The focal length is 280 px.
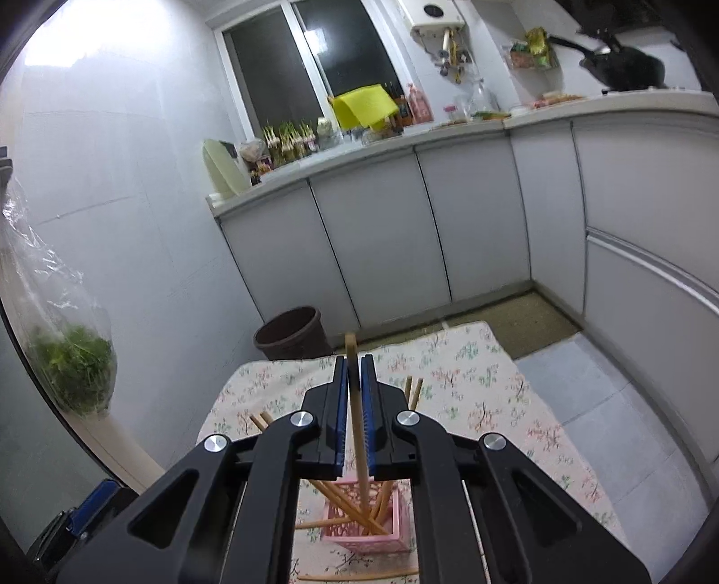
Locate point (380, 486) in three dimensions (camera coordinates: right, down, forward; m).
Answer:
(0.025, 0.192, 0.232)

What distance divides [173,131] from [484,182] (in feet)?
3.843

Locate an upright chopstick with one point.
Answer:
[355, 404]

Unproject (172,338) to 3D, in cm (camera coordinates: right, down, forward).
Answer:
(-47.6, 10.6, 60.4)

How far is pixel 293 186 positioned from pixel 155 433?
0.869 metres

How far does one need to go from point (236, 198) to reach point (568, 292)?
1254mm

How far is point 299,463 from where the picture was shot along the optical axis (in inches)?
2.55

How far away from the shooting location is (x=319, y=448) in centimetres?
7.1

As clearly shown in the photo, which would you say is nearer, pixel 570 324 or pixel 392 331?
pixel 570 324

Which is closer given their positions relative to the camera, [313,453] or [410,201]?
[313,453]

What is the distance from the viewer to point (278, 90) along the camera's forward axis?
1.271m

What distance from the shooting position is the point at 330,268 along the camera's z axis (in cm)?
103.6

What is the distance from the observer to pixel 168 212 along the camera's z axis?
67.8 cm

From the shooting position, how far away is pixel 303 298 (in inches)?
42.88

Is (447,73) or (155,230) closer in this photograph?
(155,230)

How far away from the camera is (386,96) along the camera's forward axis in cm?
101.9

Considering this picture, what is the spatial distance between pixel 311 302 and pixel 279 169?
76.3cm

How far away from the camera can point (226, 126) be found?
1148mm
